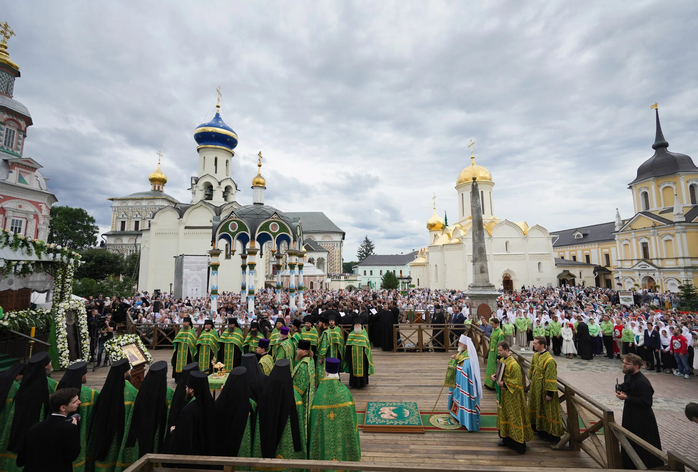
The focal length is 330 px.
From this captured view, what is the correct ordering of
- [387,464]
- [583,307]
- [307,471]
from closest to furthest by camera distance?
[387,464] → [307,471] → [583,307]

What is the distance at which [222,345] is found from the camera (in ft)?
24.2

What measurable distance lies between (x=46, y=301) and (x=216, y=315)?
5.45 meters

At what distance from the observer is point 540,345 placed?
4.86 meters

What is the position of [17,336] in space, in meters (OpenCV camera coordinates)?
(-8.54, 2.59, 8.44)

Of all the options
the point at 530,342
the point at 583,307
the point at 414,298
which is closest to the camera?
the point at 530,342

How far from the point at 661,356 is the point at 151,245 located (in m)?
32.0

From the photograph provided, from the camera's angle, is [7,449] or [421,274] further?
[421,274]

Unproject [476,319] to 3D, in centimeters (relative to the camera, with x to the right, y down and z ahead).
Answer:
(515, 336, 1323)

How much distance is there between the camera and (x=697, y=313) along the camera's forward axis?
15.0m

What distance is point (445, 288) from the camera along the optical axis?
35.1 metres

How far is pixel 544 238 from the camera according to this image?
35469 mm

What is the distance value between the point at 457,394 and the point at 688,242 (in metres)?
38.3

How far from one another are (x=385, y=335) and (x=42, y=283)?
442 inches

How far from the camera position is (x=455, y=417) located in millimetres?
5535

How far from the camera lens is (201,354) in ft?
23.5

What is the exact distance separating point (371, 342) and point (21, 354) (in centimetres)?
990

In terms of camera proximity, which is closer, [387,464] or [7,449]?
[387,464]

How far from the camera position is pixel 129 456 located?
3.62 meters

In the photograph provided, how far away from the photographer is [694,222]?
3012 cm

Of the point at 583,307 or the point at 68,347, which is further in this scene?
the point at 583,307

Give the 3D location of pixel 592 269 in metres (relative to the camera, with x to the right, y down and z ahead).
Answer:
(33.53, 4.64, 45.19)

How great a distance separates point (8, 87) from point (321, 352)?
33782 millimetres
